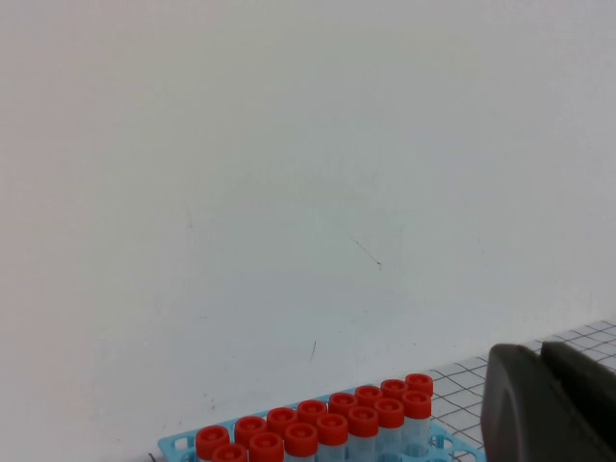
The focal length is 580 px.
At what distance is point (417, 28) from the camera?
2.509 ft

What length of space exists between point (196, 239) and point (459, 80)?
42.9 centimetres

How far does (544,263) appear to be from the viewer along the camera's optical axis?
3.237 feet

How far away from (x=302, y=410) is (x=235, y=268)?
215 millimetres

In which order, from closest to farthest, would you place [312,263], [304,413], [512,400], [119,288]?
[512,400] → [304,413] → [119,288] → [312,263]

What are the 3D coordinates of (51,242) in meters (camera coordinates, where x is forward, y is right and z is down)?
(0.594, -0.261, 0.005)

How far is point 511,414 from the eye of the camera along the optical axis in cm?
9.8

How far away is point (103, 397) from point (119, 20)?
39.9 cm

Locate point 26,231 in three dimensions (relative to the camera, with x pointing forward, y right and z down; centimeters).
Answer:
(58.1, -27.9, -0.5)

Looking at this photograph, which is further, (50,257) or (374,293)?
(374,293)

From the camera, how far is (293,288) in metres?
0.750

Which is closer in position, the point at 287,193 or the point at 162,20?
the point at 162,20

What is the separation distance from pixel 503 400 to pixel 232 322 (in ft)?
2.067

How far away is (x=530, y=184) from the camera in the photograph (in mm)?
931

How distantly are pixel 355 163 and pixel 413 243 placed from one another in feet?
0.517

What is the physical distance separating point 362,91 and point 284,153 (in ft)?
0.437

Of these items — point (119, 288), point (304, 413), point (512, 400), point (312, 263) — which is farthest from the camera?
point (312, 263)

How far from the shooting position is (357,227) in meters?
0.782

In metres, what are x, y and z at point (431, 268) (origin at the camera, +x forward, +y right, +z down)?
(0.863, 0.178, 0.046)

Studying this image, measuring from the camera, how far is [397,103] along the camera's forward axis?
77.4cm

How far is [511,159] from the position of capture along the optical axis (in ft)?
2.951

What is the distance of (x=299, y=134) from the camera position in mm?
711
